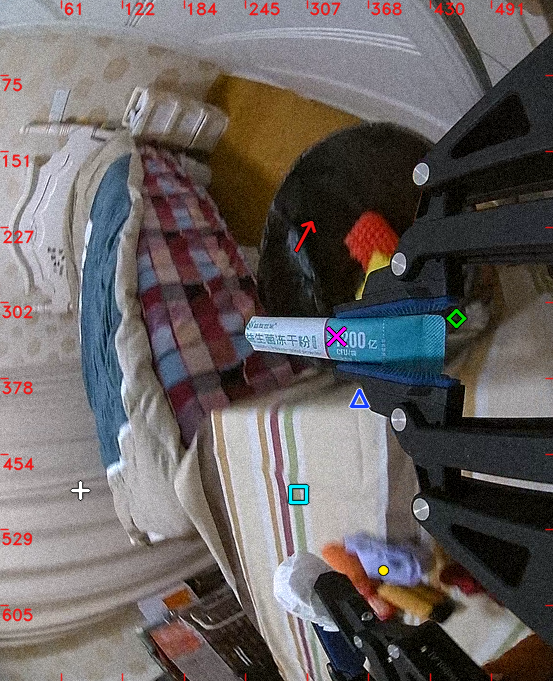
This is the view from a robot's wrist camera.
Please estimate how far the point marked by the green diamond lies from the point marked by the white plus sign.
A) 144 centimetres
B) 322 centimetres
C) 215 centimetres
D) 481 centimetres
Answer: C) 215 centimetres
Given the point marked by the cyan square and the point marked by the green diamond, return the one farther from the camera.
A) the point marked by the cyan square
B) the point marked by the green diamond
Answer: A) the point marked by the cyan square
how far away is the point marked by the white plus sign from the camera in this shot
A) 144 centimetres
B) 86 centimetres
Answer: A) 144 centimetres
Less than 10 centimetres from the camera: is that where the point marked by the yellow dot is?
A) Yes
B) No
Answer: B) No
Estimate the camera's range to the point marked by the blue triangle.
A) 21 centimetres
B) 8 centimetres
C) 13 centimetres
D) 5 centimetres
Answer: A) 21 centimetres
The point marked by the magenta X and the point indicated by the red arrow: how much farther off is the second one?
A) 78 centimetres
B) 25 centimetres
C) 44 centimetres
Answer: B) 25 centimetres
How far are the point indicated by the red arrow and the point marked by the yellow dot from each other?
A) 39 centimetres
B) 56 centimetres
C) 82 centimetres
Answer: A) 39 centimetres
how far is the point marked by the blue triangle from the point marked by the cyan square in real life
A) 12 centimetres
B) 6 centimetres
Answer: A) 12 centimetres
